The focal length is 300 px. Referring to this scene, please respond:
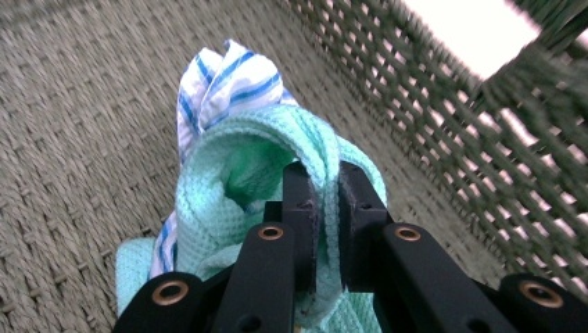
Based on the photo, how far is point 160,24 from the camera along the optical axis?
199 mm

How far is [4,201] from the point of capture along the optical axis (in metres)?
0.15

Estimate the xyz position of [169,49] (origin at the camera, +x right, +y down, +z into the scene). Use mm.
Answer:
(-80, -76, 193)

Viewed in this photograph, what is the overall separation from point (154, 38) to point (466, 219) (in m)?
0.22

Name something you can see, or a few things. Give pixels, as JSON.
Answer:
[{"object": "green cloth", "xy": [208, 208]}]

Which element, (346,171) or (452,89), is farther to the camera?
(452,89)

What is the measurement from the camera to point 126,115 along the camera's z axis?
0.571 ft

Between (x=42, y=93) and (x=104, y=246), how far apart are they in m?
0.10

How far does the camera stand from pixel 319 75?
198mm

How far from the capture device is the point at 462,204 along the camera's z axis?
0.567 ft

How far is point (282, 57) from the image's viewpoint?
0.20 meters

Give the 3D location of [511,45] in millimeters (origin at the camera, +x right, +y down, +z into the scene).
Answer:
(172, -96, 236)

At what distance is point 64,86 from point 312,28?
15.7 centimetres

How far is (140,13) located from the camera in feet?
0.66

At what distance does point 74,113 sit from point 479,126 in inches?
8.37

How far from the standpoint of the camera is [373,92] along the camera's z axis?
18.3cm

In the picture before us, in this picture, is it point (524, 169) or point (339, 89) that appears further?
point (339, 89)

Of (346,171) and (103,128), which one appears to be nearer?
(346,171)
